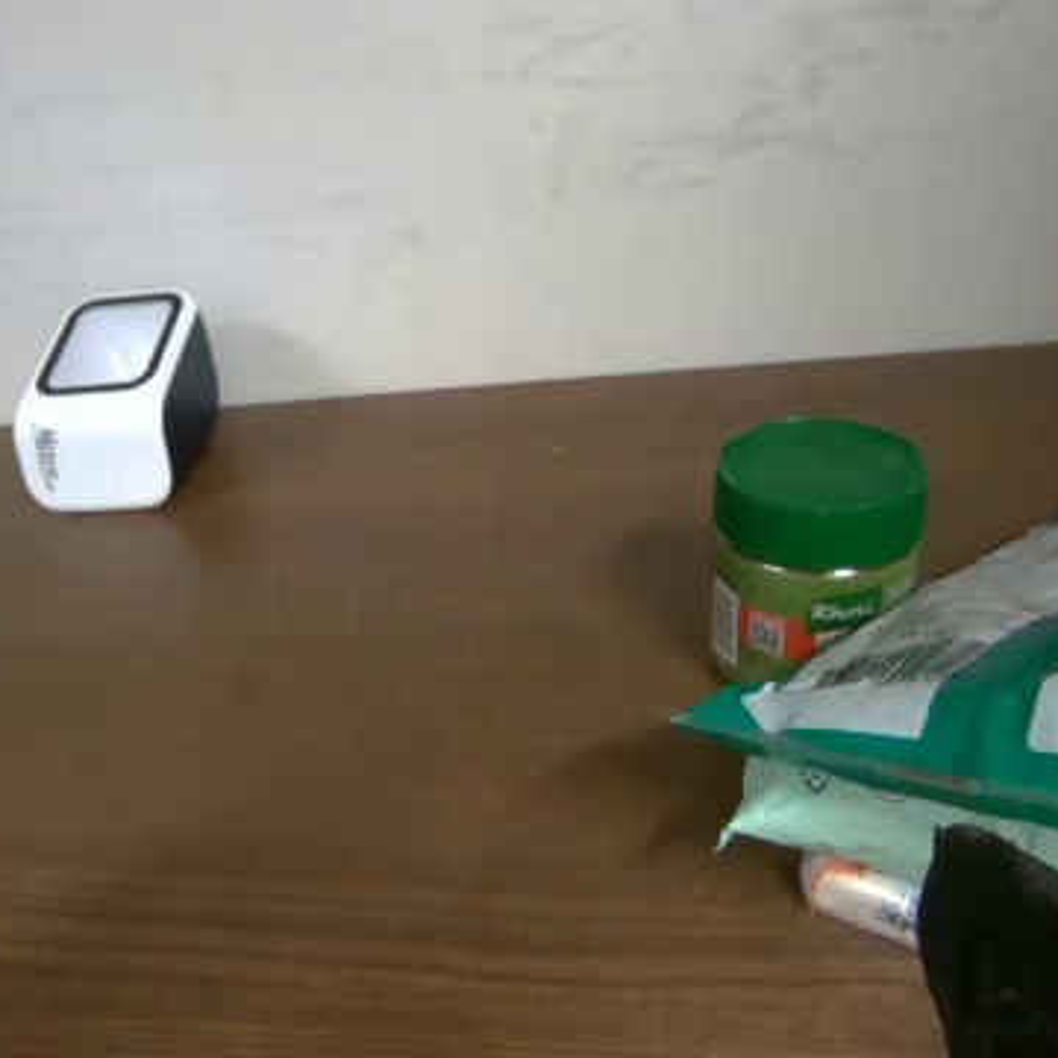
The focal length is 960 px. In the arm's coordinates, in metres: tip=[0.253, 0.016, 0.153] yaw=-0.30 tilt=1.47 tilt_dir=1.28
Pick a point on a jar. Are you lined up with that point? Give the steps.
Jar: pixel (824, 480)
Where the gripper would land if lowered straight down: below the image
Error right in the image ~ 0.117 m
Error up in the image ~ 0.208 m
Image right, in the arm's axes = (cos(yaw), sin(yaw)) = (cos(-0.30), sin(-0.30)) = (0.955, -0.296)
Image up, in the arm's axes = (-sin(yaw), cos(yaw)) = (0.296, 0.955)
Move = error right * image right + error up * image up = 0.117 * (0.955, -0.296) + 0.208 * (0.296, 0.955) = (0.173, 0.164) m
New position = tip + move = (0.253, 0.016) + (0.173, 0.164) = (0.426, 0.180) m
Distance to move = sqrt(0.173**2 + 0.164**2) = 0.238 m
Lined up (within 0.02 m)? 0.238 >= 0.02, so no
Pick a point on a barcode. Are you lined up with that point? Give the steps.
Barcode: pixel (921, 662)
Where the gripper would land if lowered straight down: below the image
Error right in the image ~ 0.110 m
Error up in the image ~ 0.120 m
Image right, in the arm's axes = (cos(yaw), sin(yaw)) = (cos(-0.30), sin(-0.30)) = (0.955, -0.296)
Image up, in the arm's axes = (-sin(yaw), cos(yaw)) = (0.296, 0.955)
Move = error right * image right + error up * image up = 0.110 * (0.955, -0.296) + 0.120 * (0.296, 0.955) = (0.141, 0.082) m
New position = tip + move = (0.253, 0.016) + (0.141, 0.082) = (0.394, 0.098) m
Distance to move = sqrt(0.141**2 + 0.082**2) = 0.163 m
Lined up (within 0.02 m)? 0.163 >= 0.02, so no
